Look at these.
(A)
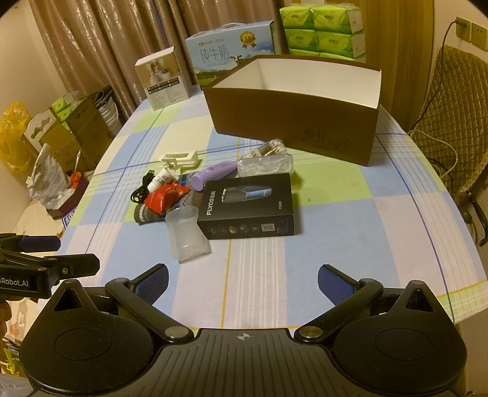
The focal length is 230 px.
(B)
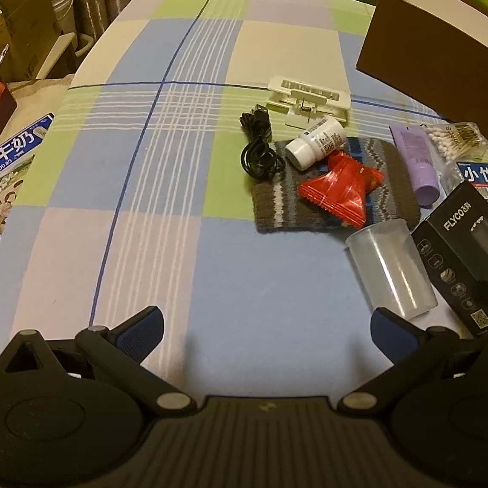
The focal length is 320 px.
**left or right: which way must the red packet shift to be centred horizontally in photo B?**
left

